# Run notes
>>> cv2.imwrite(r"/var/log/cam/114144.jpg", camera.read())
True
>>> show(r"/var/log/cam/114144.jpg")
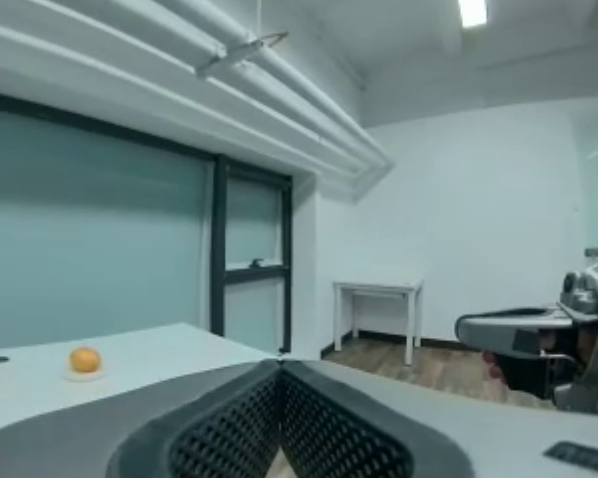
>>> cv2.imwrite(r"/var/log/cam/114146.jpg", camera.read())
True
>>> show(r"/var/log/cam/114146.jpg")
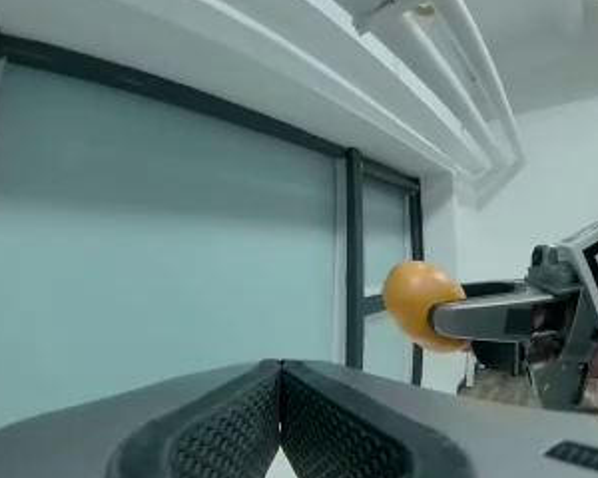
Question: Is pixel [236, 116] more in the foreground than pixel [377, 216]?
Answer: yes

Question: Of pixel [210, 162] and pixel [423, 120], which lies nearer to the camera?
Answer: pixel [210, 162]

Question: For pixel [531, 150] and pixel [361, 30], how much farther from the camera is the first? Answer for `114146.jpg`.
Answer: 153 centimetres

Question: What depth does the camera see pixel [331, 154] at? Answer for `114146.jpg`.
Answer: 163 centimetres

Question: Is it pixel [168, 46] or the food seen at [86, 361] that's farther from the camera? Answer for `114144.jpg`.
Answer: pixel [168, 46]

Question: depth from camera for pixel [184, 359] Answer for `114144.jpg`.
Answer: 98 centimetres

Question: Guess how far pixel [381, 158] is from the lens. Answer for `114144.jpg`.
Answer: 301 centimetres

